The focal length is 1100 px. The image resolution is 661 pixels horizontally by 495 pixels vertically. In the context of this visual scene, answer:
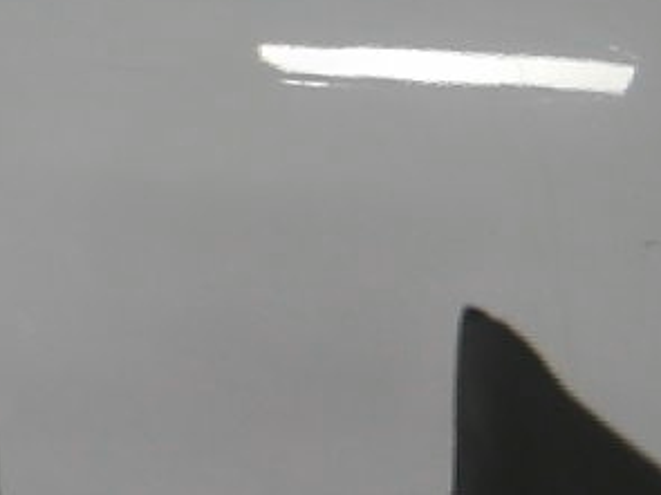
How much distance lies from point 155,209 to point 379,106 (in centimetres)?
9.0

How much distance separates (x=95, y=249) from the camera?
40.5 cm

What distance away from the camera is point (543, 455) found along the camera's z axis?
9.5 centimetres

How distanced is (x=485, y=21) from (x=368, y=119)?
53 millimetres

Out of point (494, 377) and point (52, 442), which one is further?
point (52, 442)

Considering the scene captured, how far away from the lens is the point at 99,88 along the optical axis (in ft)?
1.301

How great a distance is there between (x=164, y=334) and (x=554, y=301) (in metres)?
0.140

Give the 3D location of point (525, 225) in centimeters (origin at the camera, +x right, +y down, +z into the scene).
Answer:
(6.8, -0.8, 39.8)

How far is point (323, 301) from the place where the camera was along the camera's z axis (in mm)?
404

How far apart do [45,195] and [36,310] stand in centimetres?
4.3

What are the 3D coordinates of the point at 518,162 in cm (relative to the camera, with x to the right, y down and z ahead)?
(6.5, -3.0, 39.5)

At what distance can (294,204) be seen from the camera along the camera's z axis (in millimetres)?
400

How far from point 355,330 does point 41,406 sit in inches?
4.76

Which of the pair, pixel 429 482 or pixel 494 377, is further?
pixel 429 482

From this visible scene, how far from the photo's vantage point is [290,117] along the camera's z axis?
395 mm

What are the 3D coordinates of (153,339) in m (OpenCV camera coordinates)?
(-0.065, 0.034, 0.409)

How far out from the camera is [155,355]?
0.410 meters

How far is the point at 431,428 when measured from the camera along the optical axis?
410mm

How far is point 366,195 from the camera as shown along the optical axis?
0.398 meters
